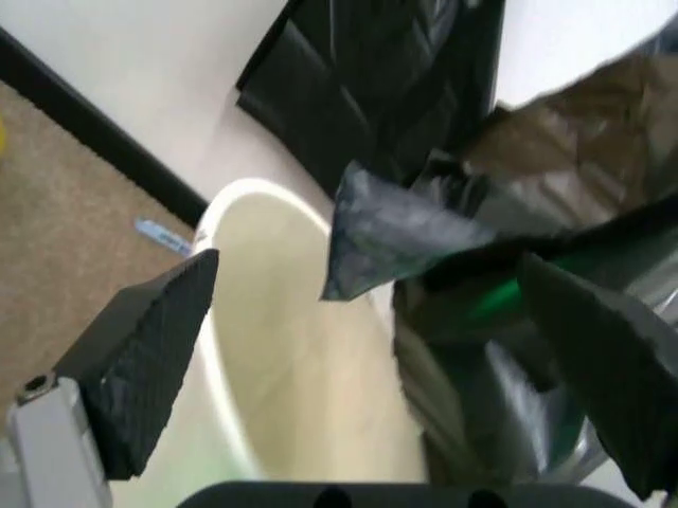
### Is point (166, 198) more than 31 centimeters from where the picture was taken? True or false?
true

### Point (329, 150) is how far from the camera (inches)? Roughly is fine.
about 22 inches

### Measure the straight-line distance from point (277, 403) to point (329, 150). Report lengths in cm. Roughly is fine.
about 30 centimeters

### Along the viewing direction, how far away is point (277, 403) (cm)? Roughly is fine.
about 44 centimeters

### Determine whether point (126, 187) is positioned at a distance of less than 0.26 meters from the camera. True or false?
false

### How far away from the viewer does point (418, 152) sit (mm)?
about 571 millimeters

